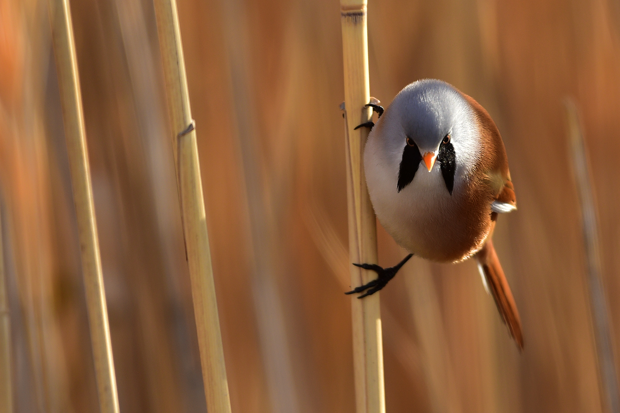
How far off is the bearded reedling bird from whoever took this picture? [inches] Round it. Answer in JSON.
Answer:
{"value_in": 11}
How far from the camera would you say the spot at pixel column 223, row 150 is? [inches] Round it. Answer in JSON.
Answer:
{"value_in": 13}
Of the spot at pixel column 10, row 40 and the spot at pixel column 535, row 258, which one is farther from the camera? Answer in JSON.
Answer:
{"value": "spot at pixel column 535, row 258"}
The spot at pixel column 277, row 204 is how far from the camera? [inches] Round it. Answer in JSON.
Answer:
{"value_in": 13}
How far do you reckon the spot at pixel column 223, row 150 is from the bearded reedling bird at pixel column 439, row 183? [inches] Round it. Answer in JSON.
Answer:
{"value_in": 4}
